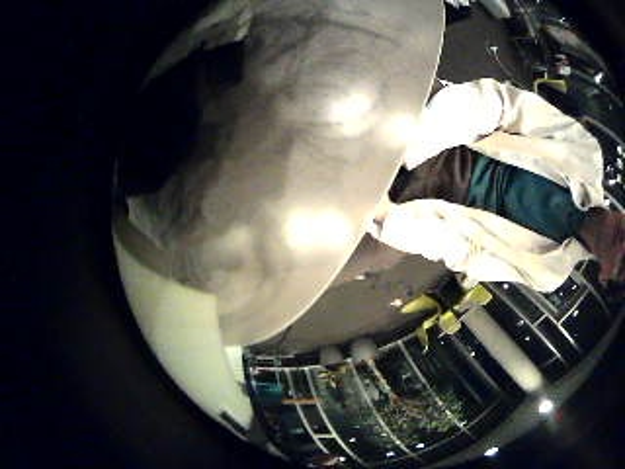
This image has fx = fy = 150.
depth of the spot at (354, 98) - 68 mm.
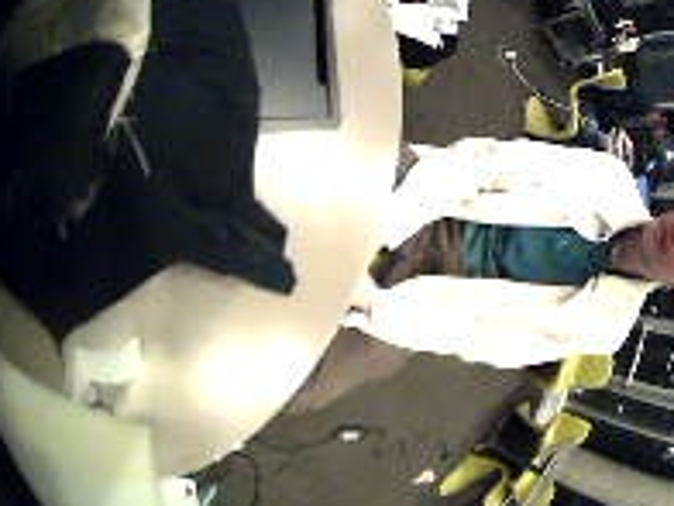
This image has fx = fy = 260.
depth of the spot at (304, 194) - 279 mm.
